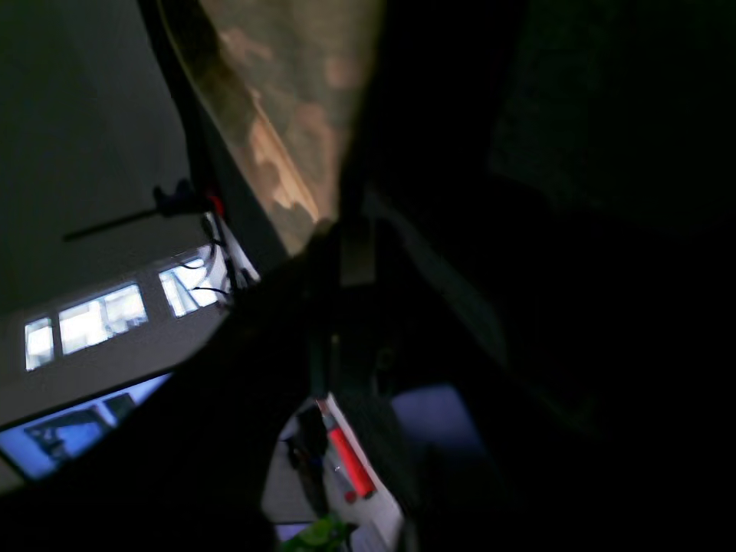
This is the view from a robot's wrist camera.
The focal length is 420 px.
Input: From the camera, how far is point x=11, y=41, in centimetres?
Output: 52.7 cm
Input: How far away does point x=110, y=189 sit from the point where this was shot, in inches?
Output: 26.8 in
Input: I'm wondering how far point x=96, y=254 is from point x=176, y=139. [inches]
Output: 10.1 in
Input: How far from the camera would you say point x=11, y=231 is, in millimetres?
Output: 647 mm
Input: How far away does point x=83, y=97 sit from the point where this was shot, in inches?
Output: 23.5 in
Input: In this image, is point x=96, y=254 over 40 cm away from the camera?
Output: yes
